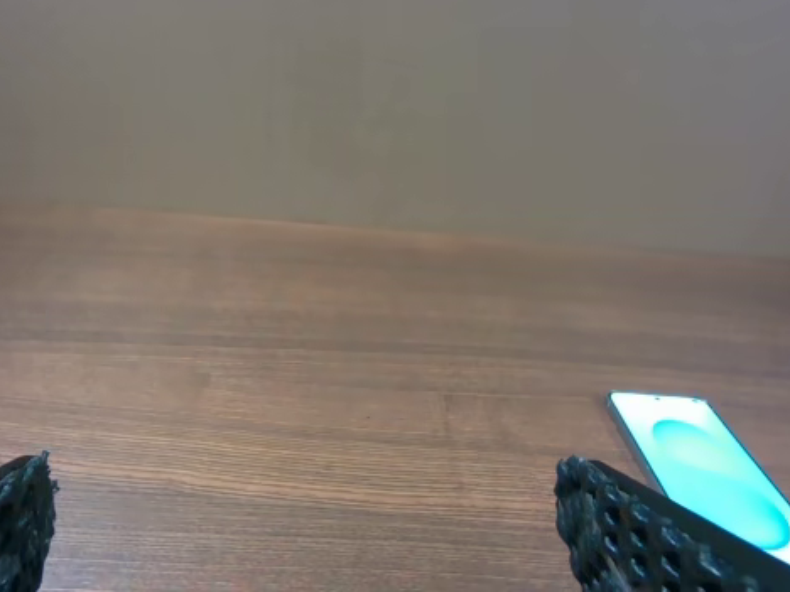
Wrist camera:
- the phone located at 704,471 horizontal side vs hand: right
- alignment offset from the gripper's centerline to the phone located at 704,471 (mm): right: 233; down: 168
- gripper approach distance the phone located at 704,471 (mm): 173
